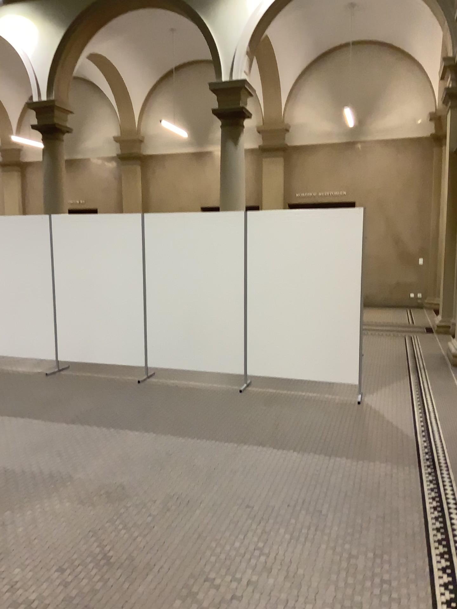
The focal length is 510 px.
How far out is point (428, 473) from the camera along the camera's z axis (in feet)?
11.4

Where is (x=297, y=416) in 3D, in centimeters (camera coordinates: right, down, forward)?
(62, 105, 450)

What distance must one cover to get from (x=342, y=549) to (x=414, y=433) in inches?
70.2

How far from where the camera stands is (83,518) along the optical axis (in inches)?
115

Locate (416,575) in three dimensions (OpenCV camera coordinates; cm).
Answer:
(89, 131, 240)

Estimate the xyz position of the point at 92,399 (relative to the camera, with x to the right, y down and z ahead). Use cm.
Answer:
(-128, 97, 484)

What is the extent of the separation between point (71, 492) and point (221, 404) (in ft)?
5.99

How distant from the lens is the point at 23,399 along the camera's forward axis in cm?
481

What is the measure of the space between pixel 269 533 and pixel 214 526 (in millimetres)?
310

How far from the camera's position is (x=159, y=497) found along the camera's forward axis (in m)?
3.16

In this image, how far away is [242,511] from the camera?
9.84 ft

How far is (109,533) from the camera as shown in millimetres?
2773

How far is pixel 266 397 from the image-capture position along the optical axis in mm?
4934

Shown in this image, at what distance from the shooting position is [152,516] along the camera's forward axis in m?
2.94

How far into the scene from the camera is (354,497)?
3.16m
